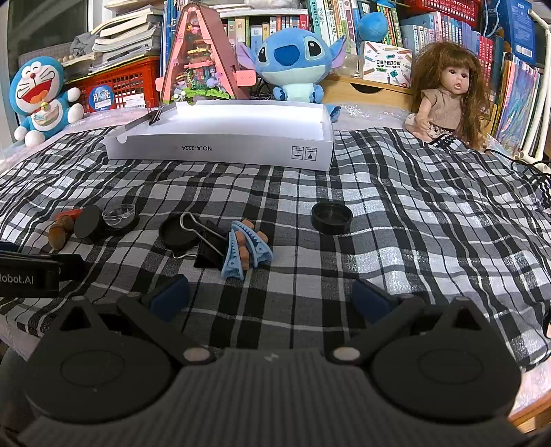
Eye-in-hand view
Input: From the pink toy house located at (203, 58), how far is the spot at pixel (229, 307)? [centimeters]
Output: 48.0 cm
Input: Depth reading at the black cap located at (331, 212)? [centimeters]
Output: 21.5 cm
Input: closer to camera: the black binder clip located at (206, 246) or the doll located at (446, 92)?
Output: The black binder clip
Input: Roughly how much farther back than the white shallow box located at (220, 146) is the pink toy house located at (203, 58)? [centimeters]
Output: 15.2 cm
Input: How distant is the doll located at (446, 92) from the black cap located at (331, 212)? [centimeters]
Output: 42.7 cm
